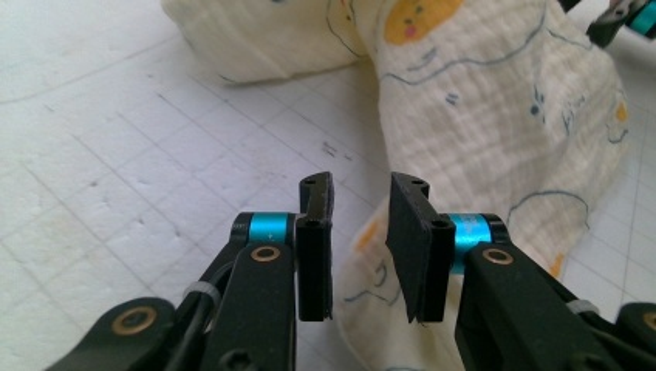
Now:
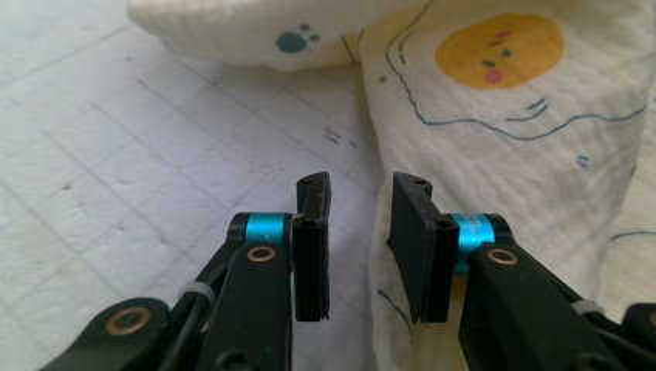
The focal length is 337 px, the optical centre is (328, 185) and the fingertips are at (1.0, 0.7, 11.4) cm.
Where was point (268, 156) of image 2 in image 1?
[272, 165]
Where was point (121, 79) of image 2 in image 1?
[143, 93]
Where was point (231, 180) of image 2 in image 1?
[239, 184]
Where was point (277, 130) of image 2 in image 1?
[281, 143]
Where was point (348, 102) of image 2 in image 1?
[343, 121]
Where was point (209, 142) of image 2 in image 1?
[220, 151]
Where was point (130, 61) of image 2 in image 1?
[152, 77]
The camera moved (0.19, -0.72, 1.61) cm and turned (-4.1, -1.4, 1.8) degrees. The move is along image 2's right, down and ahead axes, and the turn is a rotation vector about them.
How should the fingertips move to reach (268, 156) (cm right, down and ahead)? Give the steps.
In image 1: (272, 165)
Lens distortion: small
Without the rotation = (272, 165) rotated by (4.1, 1.4, -1.8) degrees = (279, 142)
Disparity in y = 142 − 156 = -14 px
Pixels from centre = 142 − 185 = -43 px
Depth = (focal length × move down − pixels from centre × move ahead) ÷ disparity = (337 × (-0.72) − (-43) × 1.61) ÷ (-14) = (-242.64 − (-69.23)) ÷ (-14) = -173.41 ÷ (-14) = 12.4 cm
Right of the camera = (x − centre x) × depth ÷ focal length = (268 − 328) × 12.4 ÷ 337 = -2.2 cm
Down from the camera = (y − centre y) × depth ÷ focal length = (156 − 185) × 12.4 ÷ 337 = -1.1 cm
From the fingertips = (right, down, depth) − fingertips = (-2.2, -1.1, 12.4) − (1.0, 0.7, 11.4) = (-3.2, -1.8, 1.0) cm
Would the fingertips close on that exact spot? no
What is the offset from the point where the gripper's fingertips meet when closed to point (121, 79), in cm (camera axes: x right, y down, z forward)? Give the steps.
In image 1: (143, 93)
Lens distortion: small
Without the rotation = (143, 93) rotated by (4.1, 1.4, -1.8) degrees = (147, 74)
Disparity in x = 147 − 121 = 26 px
Pixels from centre = 147 − 328 = -181 px
Depth = (focal length × move right − pixels from centre × move ahead) ÷ disparity = (337 × 0.19 − (-181) × 1.61) ÷ 26 = (64.03 − (-291.41)) ÷ 26 = 355.44 ÷ 26 = 13.7 cm
Right of the camera = (x − centre x) × depth ÷ focal length = (121 − 328) × 13.7 ÷ 337 = -8.4 cm
Down from the camera = (y − centre y) × depth ÷ focal length = (79 − 185) × 13.7 ÷ 337 = -4.3 cm
From the fingertips = (right, down, depth) − fingertips = (-8.4, -4.3, 13.7) − (1.0, 0.7, 11.4) = (-9.4, -5.0, 2.3) cm
Would the fingertips close on that exact spot? no
